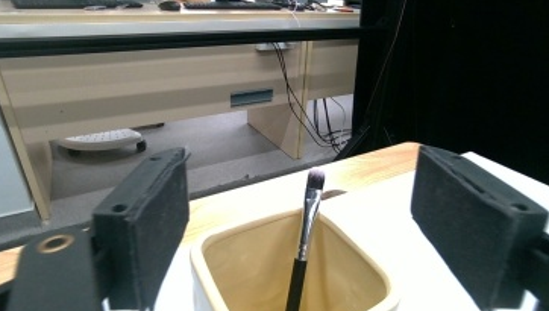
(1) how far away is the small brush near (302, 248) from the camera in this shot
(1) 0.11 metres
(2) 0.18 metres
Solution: 2
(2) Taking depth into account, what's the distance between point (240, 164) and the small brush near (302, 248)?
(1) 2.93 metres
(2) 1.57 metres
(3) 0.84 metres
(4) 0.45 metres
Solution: 2
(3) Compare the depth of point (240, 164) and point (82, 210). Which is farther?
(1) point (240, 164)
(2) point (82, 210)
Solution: 1
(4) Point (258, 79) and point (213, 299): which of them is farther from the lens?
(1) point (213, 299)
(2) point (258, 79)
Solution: 2
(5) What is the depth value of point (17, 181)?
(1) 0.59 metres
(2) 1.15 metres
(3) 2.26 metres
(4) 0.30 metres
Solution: 2
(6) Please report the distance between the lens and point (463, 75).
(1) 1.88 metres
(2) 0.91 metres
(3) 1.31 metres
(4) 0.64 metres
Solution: 3
